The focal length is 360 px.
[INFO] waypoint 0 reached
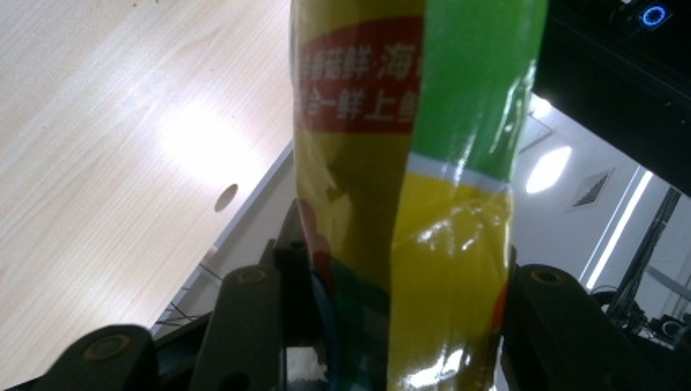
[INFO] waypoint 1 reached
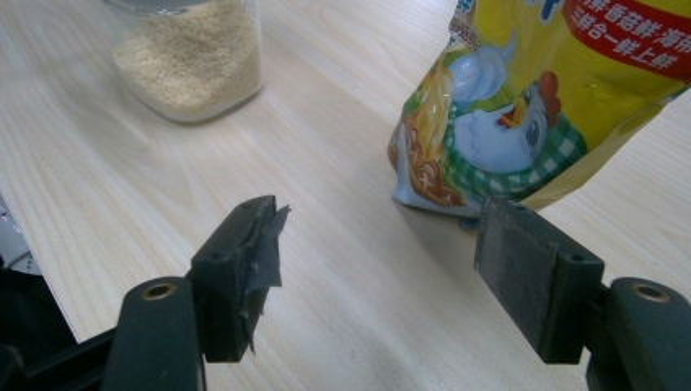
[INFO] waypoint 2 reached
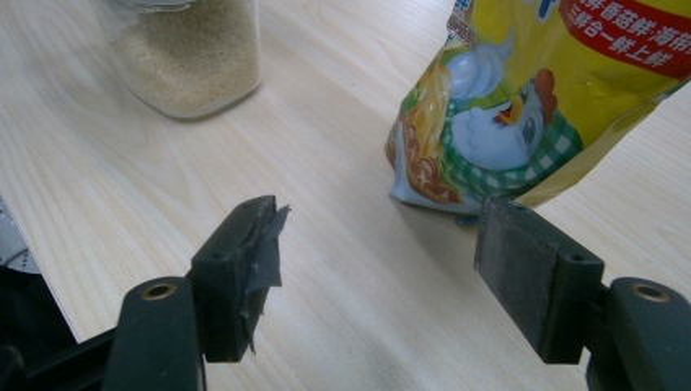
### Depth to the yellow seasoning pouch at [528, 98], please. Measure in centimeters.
Roughly 12.0 centimeters.

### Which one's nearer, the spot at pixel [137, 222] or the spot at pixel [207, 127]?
The spot at pixel [137, 222].

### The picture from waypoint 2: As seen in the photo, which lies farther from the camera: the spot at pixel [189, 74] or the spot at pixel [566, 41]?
The spot at pixel [189, 74].

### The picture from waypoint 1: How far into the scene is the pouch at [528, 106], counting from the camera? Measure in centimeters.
Roughly 12.2 centimeters.

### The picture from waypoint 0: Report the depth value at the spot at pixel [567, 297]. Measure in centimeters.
Roughly 6.6 centimeters.

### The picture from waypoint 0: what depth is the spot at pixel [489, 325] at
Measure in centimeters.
Roughly 6.5 centimeters.

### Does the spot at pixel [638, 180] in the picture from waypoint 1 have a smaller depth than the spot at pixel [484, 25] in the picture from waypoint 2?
Nope.

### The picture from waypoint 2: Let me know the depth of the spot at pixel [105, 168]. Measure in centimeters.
Roughly 18.1 centimeters.

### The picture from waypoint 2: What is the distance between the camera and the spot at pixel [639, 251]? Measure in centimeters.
Roughly 19.7 centimeters.

